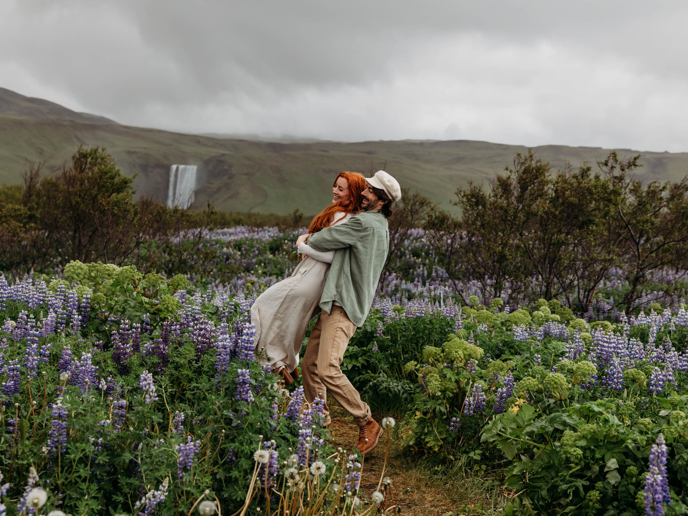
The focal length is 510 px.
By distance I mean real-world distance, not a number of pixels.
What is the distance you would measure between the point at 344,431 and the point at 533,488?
2168mm

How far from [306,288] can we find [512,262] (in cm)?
595

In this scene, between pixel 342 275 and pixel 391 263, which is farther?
pixel 391 263

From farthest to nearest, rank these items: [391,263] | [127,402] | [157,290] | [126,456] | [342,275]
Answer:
[391,263] > [157,290] > [342,275] > [127,402] > [126,456]

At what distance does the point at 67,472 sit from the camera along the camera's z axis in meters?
2.40

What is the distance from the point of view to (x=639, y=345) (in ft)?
14.9

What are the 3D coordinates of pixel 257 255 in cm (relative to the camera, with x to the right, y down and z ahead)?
(-224, -6, 1331)

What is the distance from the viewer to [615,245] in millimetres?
9179

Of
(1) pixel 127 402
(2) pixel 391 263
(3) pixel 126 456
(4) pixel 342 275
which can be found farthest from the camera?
(2) pixel 391 263

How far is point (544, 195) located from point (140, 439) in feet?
25.4

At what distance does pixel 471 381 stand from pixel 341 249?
1.39 metres

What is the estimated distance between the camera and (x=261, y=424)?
2585mm

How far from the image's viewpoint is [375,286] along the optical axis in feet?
12.8

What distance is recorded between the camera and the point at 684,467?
259 cm

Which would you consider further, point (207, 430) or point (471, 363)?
point (471, 363)

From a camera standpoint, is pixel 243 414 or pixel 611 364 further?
pixel 611 364

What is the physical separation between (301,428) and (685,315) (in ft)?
18.1

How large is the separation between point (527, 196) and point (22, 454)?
318 inches

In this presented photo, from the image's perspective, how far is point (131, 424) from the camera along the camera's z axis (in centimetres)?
268

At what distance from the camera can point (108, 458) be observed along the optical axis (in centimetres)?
236

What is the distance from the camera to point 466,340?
488 cm

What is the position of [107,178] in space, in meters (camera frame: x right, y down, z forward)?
(-4.67, -1.56, 10.10)

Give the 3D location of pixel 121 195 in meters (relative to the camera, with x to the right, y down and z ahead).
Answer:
(-4.35, -1.21, 9.99)
